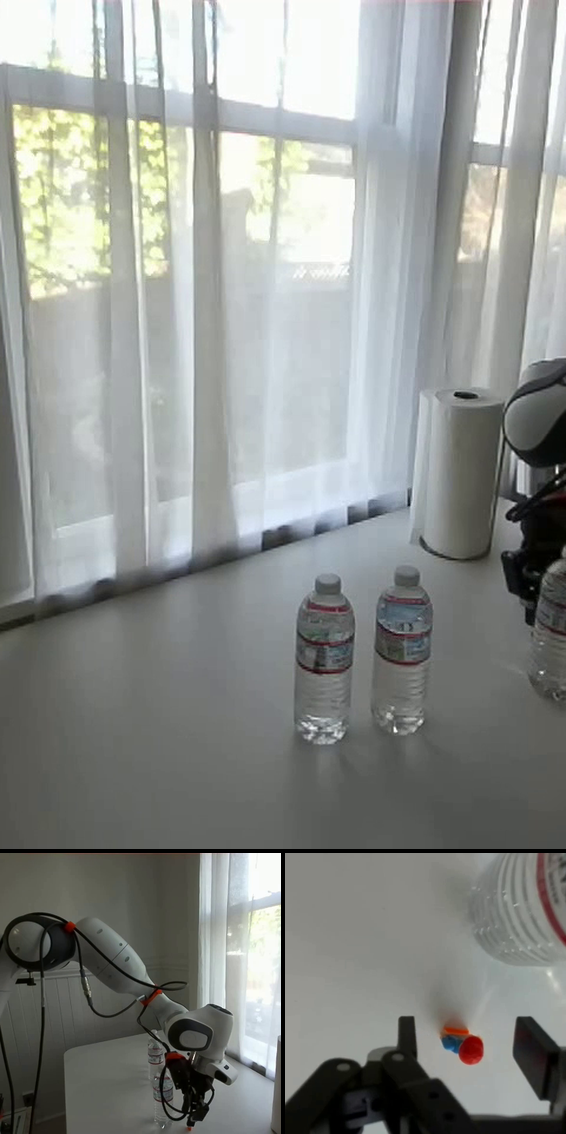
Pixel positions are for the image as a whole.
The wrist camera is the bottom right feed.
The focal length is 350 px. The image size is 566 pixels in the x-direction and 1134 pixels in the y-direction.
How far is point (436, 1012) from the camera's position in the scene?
212mm

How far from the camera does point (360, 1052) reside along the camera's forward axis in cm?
20.9

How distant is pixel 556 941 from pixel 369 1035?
12.7cm

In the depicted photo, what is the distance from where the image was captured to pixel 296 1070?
0.674ft

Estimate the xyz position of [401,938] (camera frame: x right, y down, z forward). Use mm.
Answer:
(-14, -32, 205)

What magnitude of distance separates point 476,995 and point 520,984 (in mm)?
27

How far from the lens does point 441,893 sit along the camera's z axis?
0.205 metres

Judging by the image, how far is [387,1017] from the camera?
209mm

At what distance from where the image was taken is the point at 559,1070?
0.122 metres

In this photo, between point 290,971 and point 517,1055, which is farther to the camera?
point 290,971

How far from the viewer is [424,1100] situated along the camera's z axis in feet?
0.306

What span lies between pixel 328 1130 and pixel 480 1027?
137 mm

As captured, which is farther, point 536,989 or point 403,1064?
point 536,989

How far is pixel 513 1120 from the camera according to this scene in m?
0.097

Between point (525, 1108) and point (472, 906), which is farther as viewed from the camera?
point (525, 1108)

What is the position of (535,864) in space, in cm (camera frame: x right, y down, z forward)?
(3.3, -3.9, 11.0)

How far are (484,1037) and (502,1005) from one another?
0.023 m
